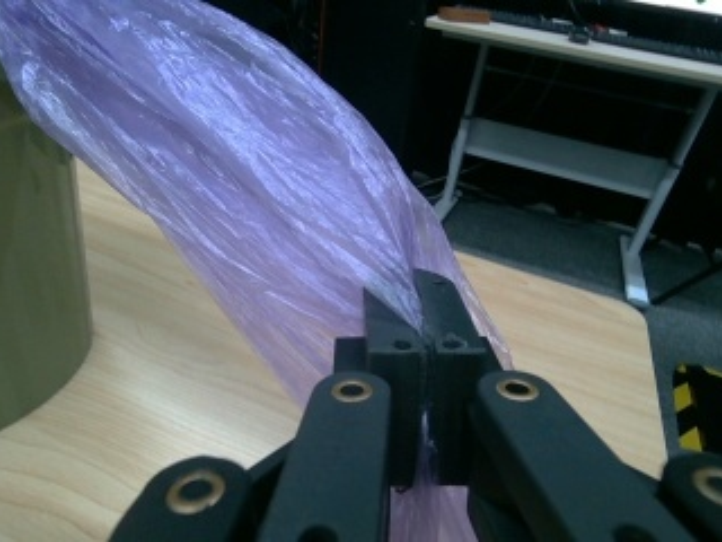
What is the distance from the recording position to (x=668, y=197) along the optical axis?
184.3 centimetres

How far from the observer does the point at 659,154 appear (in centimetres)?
180.9

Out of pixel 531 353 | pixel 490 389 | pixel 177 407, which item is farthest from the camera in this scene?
pixel 531 353

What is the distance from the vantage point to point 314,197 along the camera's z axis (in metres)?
0.122

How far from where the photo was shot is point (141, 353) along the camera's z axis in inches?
13.13

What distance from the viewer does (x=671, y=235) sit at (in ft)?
6.280

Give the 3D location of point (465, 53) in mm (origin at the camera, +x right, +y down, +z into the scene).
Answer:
(383, -795, 1782)

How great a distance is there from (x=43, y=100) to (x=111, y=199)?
41.0 centimetres

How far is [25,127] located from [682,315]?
1863 millimetres

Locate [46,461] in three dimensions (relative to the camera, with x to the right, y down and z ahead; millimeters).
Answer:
(-169, 102, 262)

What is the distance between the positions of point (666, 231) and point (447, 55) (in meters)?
1.092

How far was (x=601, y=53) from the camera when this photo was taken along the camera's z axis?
4.321ft

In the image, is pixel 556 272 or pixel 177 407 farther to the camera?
pixel 556 272

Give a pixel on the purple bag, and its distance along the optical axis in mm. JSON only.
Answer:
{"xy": [226, 184], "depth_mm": 124}

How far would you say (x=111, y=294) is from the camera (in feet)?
1.250

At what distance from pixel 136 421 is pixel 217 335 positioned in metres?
0.085

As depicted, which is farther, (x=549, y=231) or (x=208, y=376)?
(x=549, y=231)

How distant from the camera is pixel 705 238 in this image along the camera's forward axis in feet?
6.153
